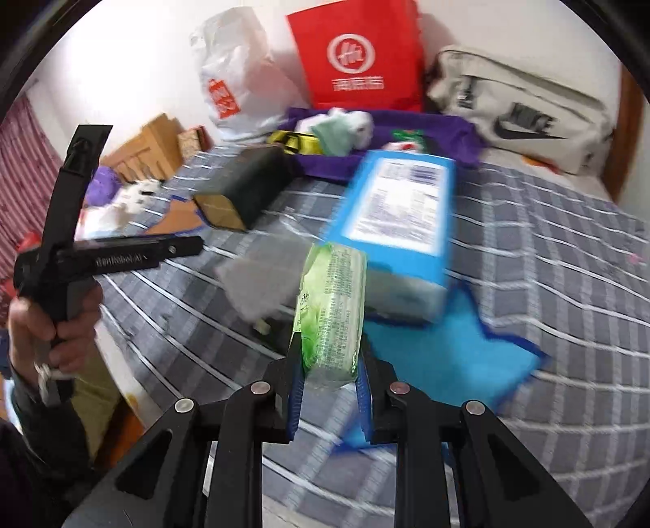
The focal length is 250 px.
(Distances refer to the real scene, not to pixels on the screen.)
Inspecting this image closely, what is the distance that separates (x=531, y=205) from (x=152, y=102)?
51.36 inches

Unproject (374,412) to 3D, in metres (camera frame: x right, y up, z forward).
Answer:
(0.014, -0.043, 0.070)

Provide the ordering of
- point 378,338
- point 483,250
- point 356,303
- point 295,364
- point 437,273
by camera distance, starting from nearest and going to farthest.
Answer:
point 295,364
point 356,303
point 437,273
point 378,338
point 483,250

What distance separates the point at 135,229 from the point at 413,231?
1.614 ft

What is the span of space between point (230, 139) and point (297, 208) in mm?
405

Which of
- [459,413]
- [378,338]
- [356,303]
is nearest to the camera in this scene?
[459,413]

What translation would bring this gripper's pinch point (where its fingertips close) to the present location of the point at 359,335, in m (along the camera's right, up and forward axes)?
(0.012, 0.009, -0.017)

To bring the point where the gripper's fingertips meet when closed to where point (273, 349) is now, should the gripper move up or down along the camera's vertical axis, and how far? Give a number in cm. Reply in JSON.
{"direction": "down", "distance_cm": 2.3}

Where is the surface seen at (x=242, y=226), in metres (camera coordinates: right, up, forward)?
(-0.106, 0.061, 0.287)

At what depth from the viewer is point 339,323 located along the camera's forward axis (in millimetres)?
111

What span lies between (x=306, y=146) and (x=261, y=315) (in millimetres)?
263

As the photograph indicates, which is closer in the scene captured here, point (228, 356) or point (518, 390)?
point (518, 390)

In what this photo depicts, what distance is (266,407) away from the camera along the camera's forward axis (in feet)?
0.235

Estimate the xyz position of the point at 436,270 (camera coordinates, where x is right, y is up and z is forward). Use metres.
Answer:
(0.066, 0.004, 0.147)

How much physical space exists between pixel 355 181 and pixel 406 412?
0.647ft

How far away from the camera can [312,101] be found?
17.35 inches

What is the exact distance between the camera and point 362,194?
199 millimetres

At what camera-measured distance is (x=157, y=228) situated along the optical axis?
1.178ft

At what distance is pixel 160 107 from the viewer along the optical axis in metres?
0.692

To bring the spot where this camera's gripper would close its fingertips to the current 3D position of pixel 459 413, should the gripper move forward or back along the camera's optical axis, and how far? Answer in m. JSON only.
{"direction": "back", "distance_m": 0.064}

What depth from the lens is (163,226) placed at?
35.8cm

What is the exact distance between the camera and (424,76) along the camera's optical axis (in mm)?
339

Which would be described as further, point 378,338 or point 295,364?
point 378,338

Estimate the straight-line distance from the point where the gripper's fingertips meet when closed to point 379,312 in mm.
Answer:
77

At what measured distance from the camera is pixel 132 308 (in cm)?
25.8

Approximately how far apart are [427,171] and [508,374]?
0.183 m

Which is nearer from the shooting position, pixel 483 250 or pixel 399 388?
pixel 399 388
